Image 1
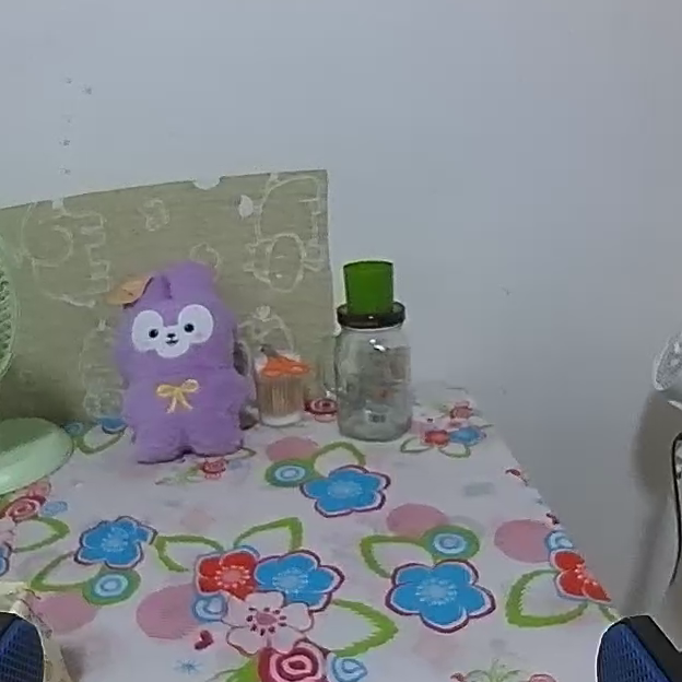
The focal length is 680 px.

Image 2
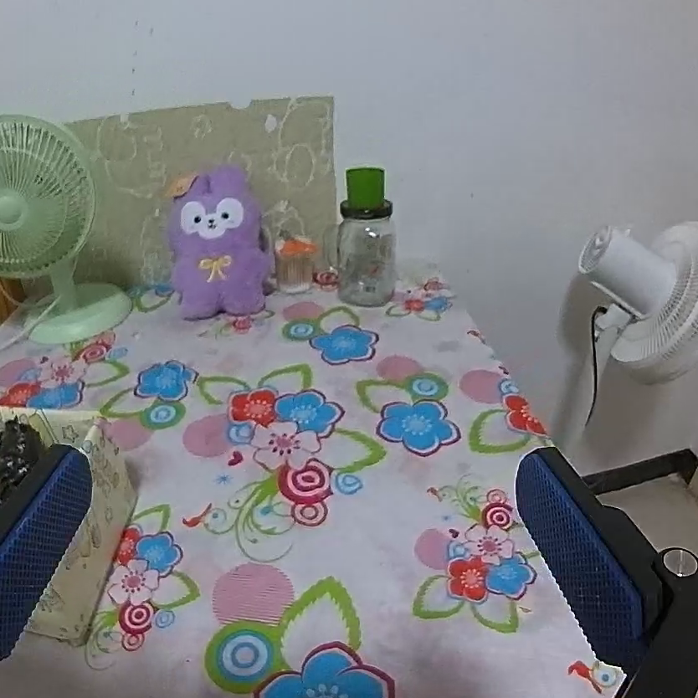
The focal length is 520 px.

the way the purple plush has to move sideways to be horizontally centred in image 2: right.
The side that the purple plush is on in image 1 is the left.
